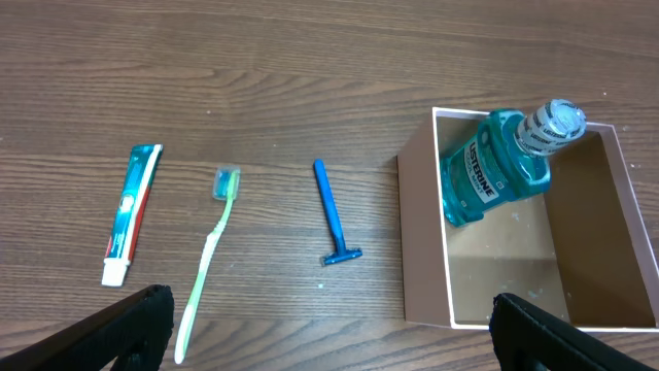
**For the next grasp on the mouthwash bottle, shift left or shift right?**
Confirmed: right.

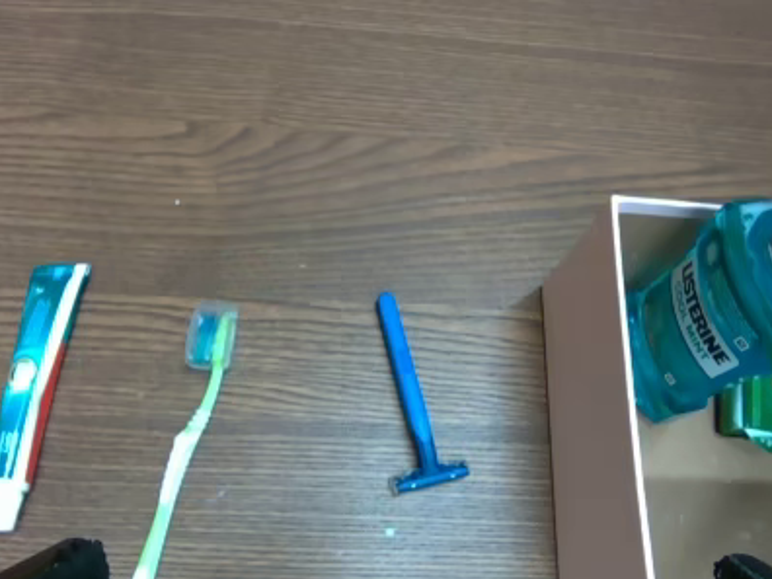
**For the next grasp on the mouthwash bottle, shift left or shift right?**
Confirmed: right.

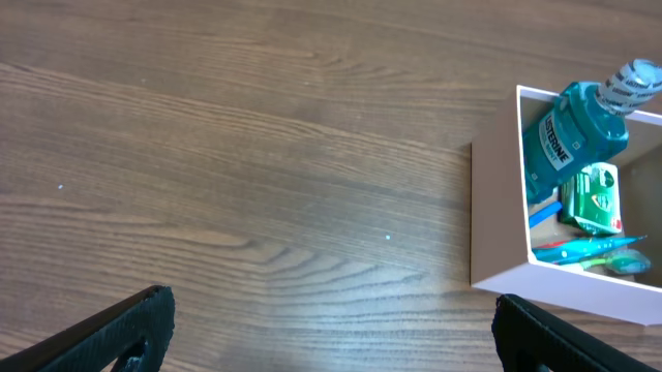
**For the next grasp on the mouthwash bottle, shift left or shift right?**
Confirmed: right.

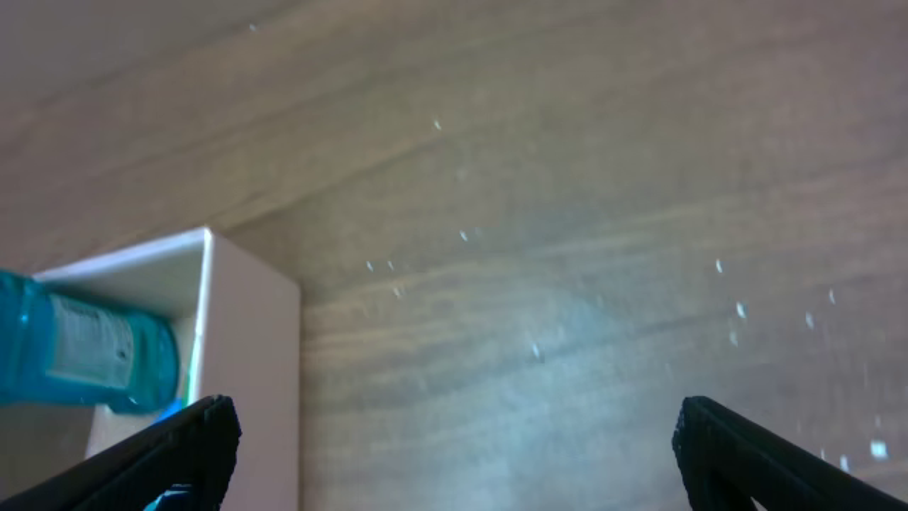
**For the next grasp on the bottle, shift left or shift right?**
Confirmed: left.

